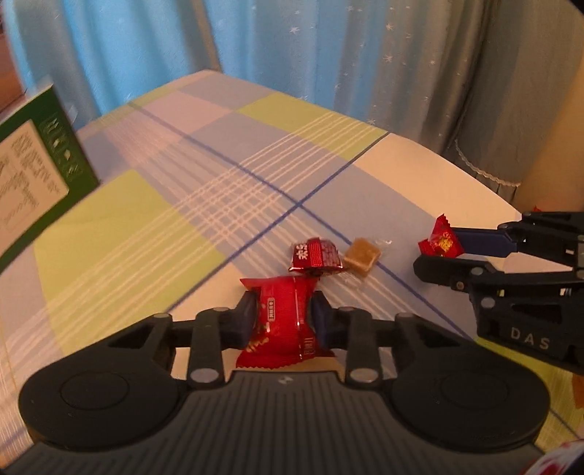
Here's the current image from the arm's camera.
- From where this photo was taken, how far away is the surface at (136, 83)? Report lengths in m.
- about 0.475 m
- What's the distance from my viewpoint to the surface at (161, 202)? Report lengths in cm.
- about 22.6 cm
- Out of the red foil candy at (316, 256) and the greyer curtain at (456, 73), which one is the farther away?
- the greyer curtain
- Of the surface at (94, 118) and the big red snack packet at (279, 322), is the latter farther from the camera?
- nope
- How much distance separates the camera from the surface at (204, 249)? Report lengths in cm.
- about 19.6 cm
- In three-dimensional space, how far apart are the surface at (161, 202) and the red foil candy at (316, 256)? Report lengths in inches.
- about 5.9 in
